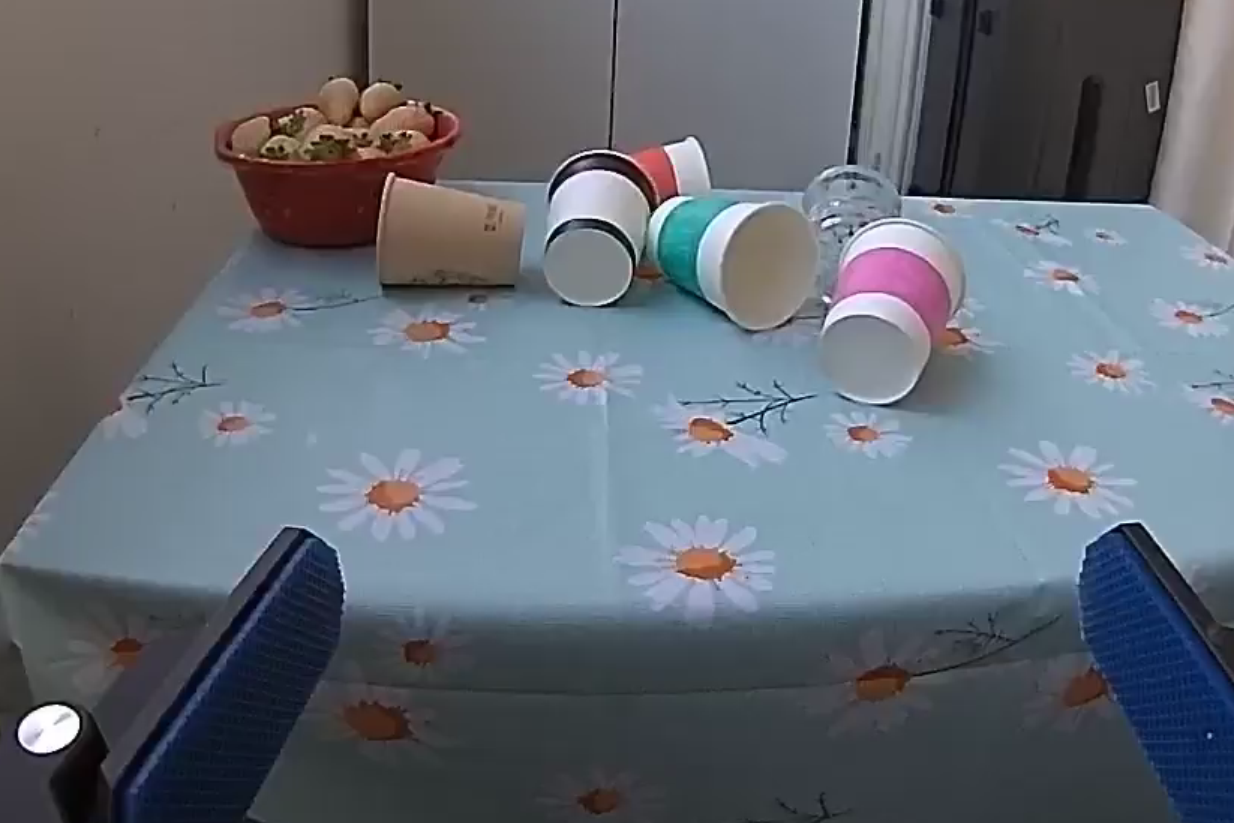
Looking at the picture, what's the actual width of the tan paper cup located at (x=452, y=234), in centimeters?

Approximately 5.8 cm.

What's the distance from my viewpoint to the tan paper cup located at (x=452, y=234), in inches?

Approximately 20.9 in.

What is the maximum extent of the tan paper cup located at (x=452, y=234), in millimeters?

Approximately 86 mm.

